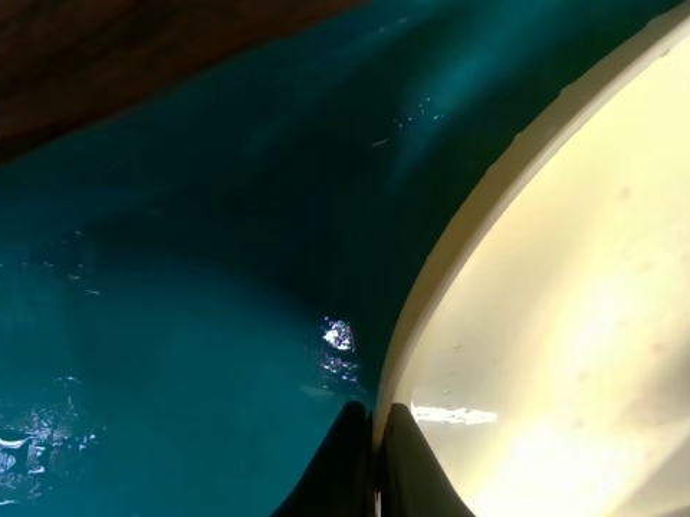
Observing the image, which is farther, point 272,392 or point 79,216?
point 272,392

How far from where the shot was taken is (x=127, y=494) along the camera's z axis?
0.439ft

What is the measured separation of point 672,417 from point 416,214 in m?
0.10

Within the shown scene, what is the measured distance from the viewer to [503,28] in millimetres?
80

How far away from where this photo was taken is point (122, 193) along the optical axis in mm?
93

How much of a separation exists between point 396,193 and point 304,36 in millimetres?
33

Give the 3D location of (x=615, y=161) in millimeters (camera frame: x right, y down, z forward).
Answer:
(53, -19, 88)

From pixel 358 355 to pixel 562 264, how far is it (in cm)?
5.1

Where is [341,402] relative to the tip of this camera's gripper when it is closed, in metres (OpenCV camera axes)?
(-0.006, 0.004, 0.027)

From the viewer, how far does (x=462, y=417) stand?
108 mm

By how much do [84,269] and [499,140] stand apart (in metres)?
0.09

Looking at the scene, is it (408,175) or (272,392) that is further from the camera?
(272,392)

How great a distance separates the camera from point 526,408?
0.368 feet

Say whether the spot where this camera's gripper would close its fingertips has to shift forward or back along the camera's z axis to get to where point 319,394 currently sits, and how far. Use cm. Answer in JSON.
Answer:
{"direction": "forward", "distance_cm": 2.5}

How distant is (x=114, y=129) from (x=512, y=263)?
8.0 cm

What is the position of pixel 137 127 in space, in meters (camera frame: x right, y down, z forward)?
(-0.038, -0.024, 0.088)

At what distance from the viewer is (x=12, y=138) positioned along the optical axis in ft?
0.29

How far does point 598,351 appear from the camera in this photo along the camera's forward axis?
109 mm

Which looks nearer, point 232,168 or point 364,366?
point 232,168

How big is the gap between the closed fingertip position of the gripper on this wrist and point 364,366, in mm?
21

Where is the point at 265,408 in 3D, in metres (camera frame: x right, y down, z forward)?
(-0.020, 0.039, 0.121)

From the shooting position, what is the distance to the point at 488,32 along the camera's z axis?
8.1 centimetres

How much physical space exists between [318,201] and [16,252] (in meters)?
0.06

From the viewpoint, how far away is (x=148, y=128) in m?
0.09

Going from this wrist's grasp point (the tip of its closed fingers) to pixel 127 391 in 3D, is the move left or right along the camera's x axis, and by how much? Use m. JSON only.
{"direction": "left", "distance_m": 0.058}
